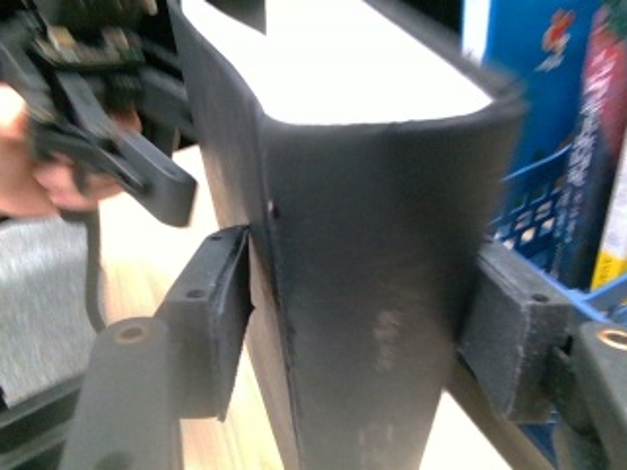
which farther the spot at pixel x=55, y=232 vs the spot at pixel x=402, y=288 - the spot at pixel x=55, y=232
depth of the spot at pixel x=584, y=140 - 0.22 m
line length the spot at pixel x=584, y=140 to the spot at pixel x=55, y=232 - 1.84 m
camera-to-spot at pixel x=83, y=93 distance - 0.18 m
depth diff the spot at pixel x=578, y=47 - the spot at pixel x=510, y=435 - 0.05 m
the spot at pixel x=145, y=53 distance from viewpoint - 0.22 m
